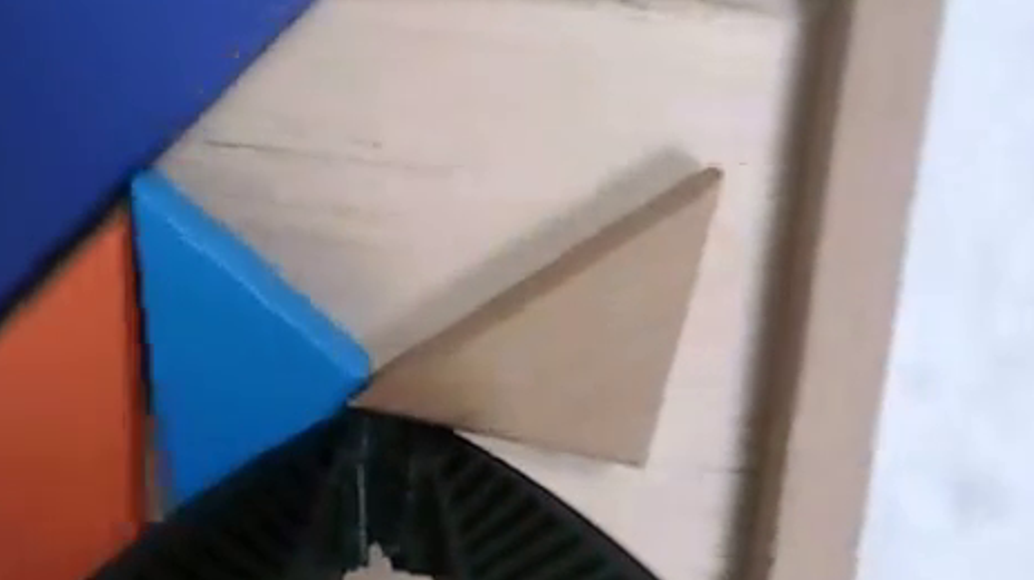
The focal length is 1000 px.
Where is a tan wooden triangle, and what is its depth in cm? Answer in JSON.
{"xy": [575, 342], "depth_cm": 12.1}
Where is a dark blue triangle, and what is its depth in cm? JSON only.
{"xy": [41, 97], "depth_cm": 11.6}
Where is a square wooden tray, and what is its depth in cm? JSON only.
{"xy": [887, 297], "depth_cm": 11.9}
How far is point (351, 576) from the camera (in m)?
0.13
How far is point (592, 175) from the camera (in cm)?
12.0
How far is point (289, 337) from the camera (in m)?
0.12
